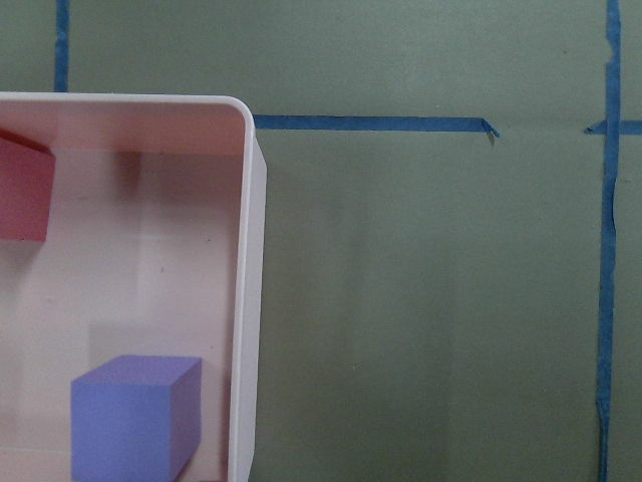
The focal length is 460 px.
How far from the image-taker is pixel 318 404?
33.3 centimetres

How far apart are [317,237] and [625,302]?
222mm

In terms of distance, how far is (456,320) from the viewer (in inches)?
13.01

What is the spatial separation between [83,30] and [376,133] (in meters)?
0.229

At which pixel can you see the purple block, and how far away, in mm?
[131, 416], 274 mm

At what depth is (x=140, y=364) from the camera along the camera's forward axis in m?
0.317

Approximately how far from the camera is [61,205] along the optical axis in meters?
0.339

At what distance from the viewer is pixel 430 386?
0.331 m

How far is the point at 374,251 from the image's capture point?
0.333 meters

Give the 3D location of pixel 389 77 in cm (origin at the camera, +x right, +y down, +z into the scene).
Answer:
(4.8, -11.6, 33.3)

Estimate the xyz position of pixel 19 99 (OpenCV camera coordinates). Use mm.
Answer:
(-156, -72, 239)

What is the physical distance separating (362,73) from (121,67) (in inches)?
6.95

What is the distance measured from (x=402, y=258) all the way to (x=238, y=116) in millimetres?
156

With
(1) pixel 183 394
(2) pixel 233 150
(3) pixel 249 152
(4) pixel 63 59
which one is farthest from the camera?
(4) pixel 63 59

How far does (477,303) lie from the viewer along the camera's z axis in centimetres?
33.0

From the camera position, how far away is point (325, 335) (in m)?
0.334

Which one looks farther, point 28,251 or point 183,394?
point 28,251
